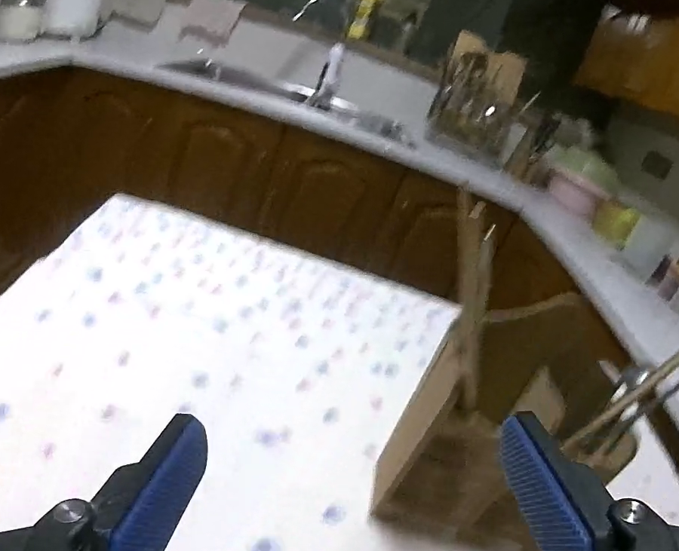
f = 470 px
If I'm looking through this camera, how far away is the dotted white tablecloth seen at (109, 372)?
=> 326 mm from the camera.
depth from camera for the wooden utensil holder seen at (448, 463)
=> I'd estimate 266 mm.
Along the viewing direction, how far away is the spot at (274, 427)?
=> It's roughly 346 mm from the lens.
